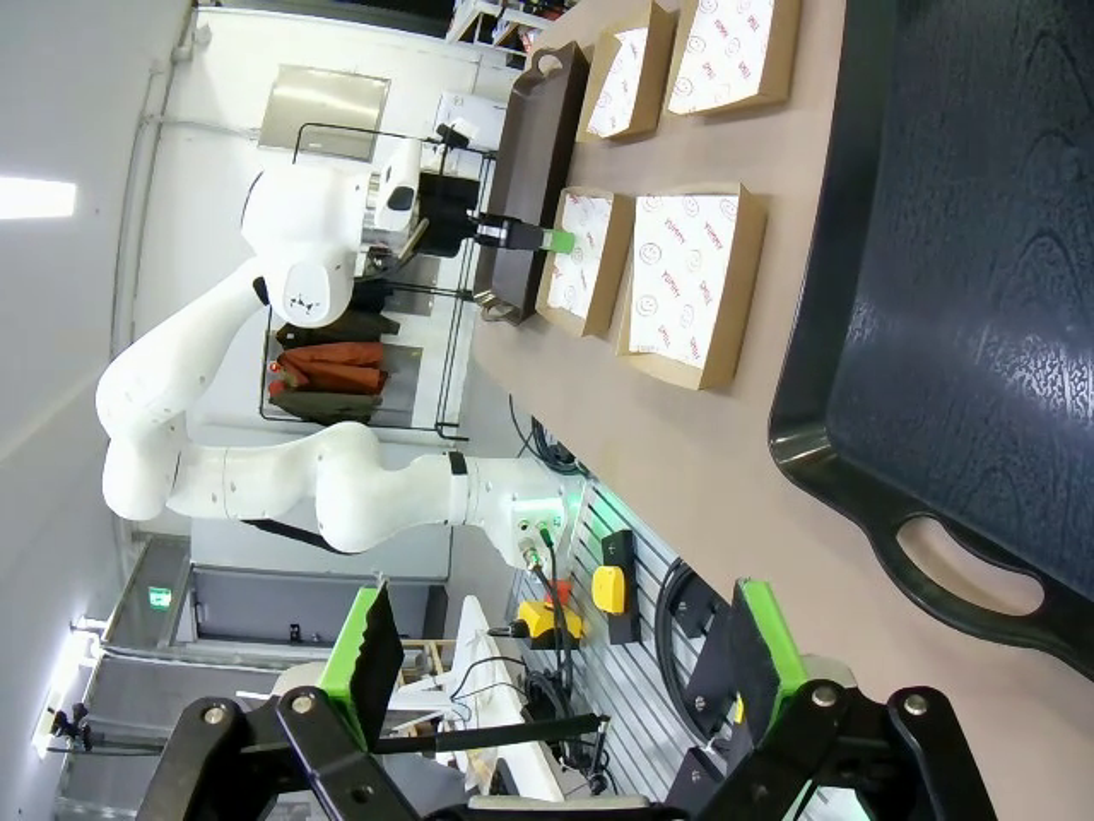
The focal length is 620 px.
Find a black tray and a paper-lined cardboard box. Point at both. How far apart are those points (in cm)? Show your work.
Black tray: pixel (935, 394), depth ≈ 26.0 cm
Paper-lined cardboard box: pixel (578, 286), depth ≈ 63.5 cm
Difference across the image ≈ 20.3 cm
Depth difference = 63.5 − 26.0 = 37.5 cm
Total distance = √(difference across the image² + depth difference²) = √(20.3² + 37.5²) = 42.6 cm
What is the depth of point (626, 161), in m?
0.60
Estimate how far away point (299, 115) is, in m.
3.57
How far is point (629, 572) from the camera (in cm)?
78.9
